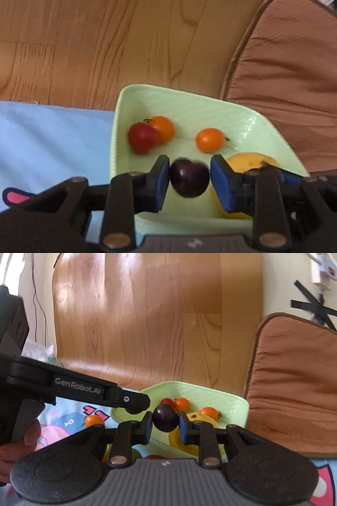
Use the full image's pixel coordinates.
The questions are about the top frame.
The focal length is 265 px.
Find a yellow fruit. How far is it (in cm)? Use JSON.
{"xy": [250, 162], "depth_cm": 20.9}
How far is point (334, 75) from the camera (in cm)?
49.4
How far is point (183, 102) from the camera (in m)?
0.301
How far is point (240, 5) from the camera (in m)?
0.353
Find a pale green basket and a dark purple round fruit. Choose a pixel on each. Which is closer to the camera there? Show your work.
Pale green basket: pixel (117, 126), depth ≈ 20.7 cm
Dark purple round fruit: pixel (190, 181), depth ≈ 14.3 cm
Compare the depths: 14.3 < 20.7
Closer to the camera: dark purple round fruit
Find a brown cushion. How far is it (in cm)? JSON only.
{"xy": [298, 76], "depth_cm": 45.2}
